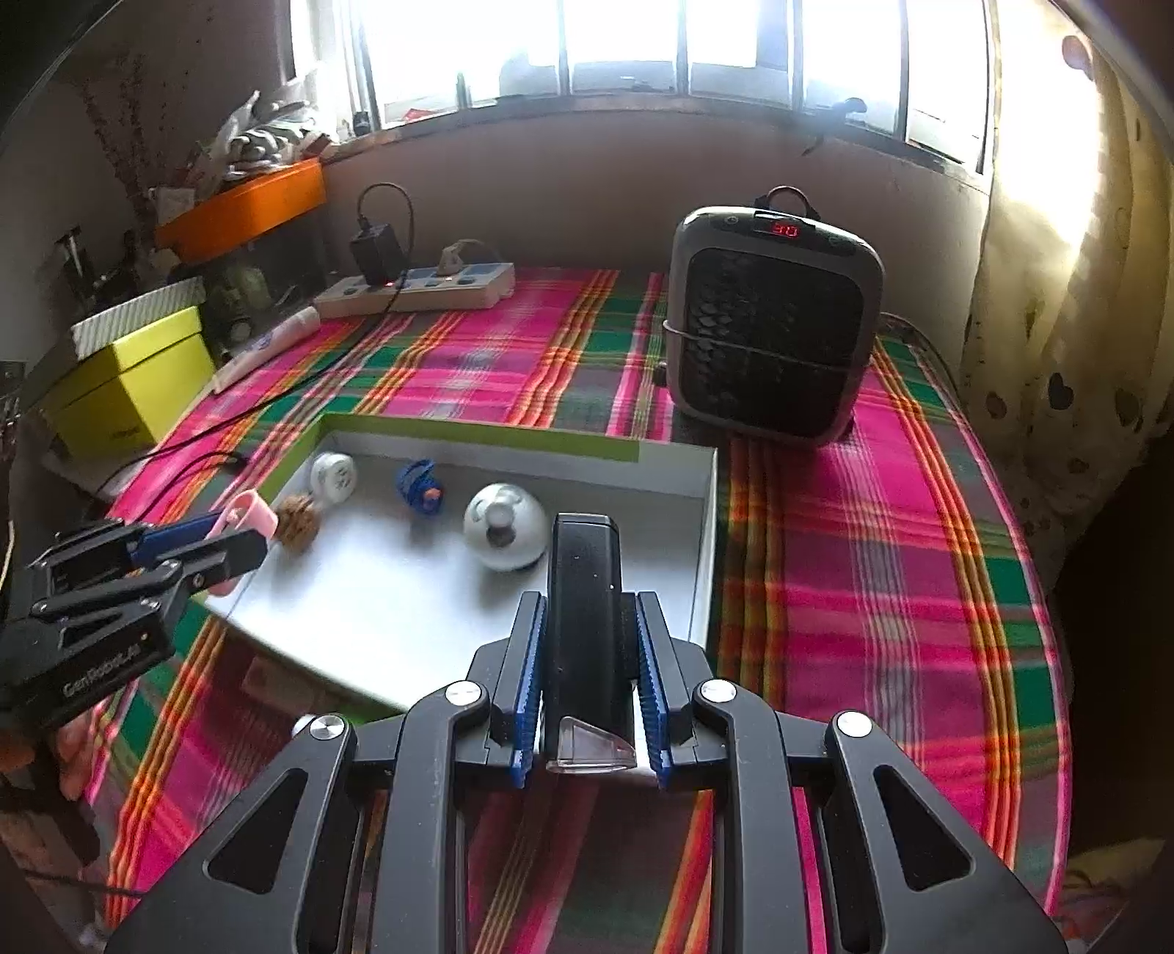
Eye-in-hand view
### Farther one, the brown ball or the orange bin?
orange bin

### Tell me the distance from the viewpoint to the white round toy at (507, 528). Report lengths in m. Round it.
0.20

### Measure the width of the white round toy at (507, 528) from the image. Report lengths in m. Round it.
0.04

